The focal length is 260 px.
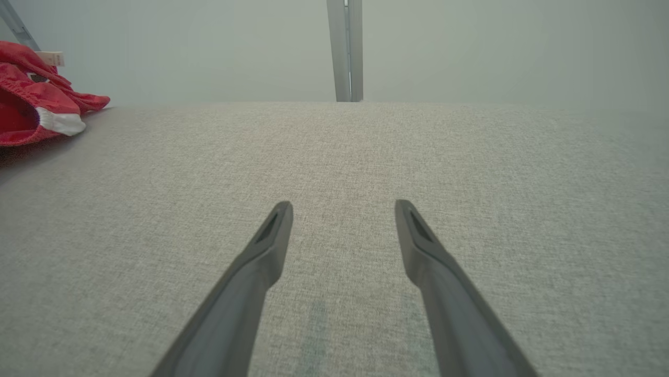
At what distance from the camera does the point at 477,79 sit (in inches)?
22.88

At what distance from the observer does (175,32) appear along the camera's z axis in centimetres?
65.3

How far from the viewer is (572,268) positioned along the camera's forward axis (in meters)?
0.14

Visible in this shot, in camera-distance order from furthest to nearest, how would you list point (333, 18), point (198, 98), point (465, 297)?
point (198, 98), point (333, 18), point (465, 297)

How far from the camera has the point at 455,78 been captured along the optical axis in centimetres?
59.0

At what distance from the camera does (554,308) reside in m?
0.13

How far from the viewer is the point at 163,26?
65.0cm

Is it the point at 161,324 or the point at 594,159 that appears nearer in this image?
the point at 161,324

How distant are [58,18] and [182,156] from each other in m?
0.91

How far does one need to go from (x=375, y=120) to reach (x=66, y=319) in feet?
1.01

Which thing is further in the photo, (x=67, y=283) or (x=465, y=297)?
(x=67, y=283)

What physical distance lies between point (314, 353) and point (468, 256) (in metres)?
0.10

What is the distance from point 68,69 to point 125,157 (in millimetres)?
904

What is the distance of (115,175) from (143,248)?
126 millimetres

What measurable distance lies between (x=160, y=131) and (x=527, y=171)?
398mm

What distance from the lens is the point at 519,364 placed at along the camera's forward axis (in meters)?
0.05

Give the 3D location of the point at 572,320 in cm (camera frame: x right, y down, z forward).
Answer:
(11.9, 6.7, 12.4)

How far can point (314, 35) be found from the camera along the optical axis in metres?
0.59

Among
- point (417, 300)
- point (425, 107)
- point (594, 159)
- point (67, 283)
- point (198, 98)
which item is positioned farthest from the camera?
point (198, 98)

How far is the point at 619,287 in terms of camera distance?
0.13 meters

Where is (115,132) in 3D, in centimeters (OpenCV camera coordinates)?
(-29.6, -7.4, 33.9)

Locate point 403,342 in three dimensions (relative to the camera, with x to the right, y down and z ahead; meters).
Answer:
(0.033, 0.075, 0.124)

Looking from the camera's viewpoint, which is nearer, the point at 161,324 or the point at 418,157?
the point at 161,324
